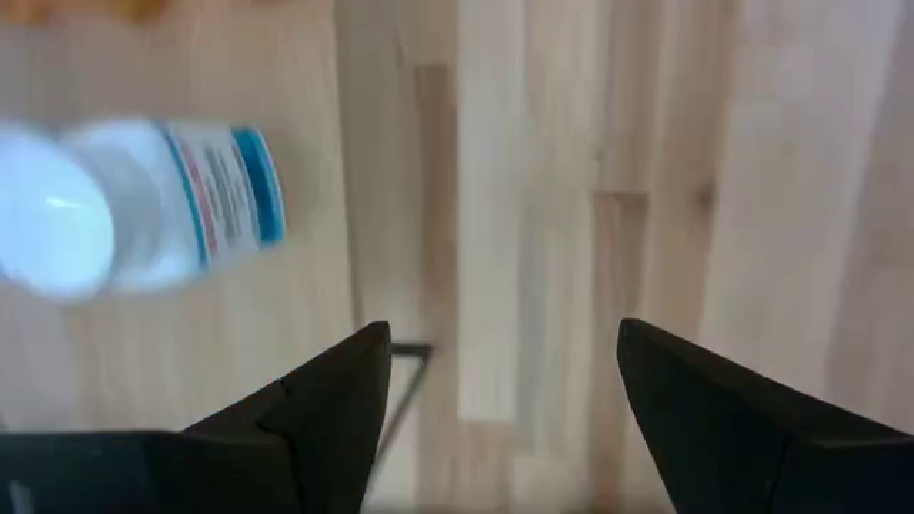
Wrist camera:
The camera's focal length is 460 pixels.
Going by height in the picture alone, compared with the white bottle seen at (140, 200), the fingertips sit lower.
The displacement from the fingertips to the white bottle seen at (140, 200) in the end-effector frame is 4 in to the left, 1 in up and 1 in forward.
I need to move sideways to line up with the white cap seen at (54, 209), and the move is 5 in to the left.
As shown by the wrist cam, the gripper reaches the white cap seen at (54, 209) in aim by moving up.
